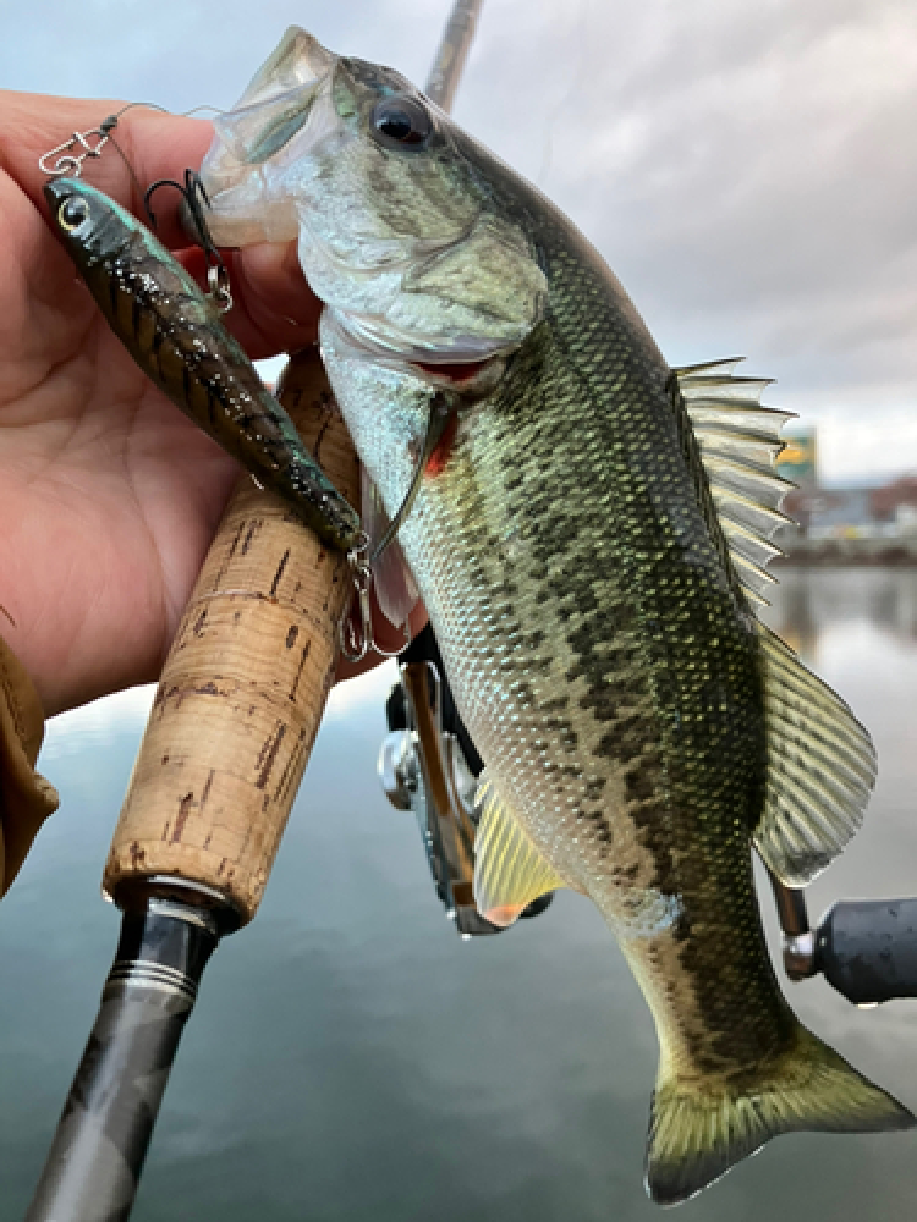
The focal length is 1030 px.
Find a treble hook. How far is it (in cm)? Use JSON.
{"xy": [199, 233], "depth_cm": 19.3}
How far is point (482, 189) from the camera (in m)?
0.20
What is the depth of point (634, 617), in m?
0.18
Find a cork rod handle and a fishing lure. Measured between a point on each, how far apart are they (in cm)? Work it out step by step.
Cork rod handle: at (243, 683), depth ≈ 17.3 cm
Fishing lure: at (191, 350), depth ≈ 17.6 cm
Offset in the image plane ≈ 5.7 cm
Depth offset = 17.6 - 17.3 = 0.3 cm
Total distance = sqrt(offset in the image plane^2 + depth offset^2) = sqrt(5.7^2 + 0.3^2) = 5.7 cm
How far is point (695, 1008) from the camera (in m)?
0.19
